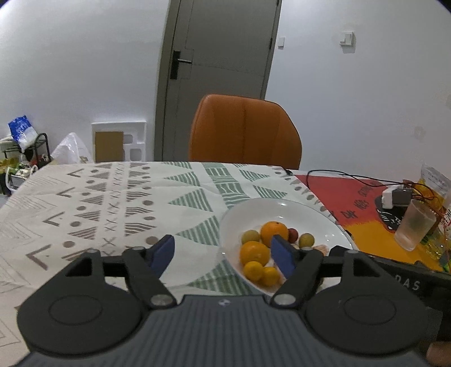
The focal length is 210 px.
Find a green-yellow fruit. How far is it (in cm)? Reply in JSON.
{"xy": [251, 235], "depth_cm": 28.5}
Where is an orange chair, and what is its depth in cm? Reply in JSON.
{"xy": [244, 133], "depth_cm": 80.4}
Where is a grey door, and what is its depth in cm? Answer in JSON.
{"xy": [217, 71], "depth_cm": 146.1}
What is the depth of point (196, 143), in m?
0.664
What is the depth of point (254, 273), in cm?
22.2
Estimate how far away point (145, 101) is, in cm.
143.5
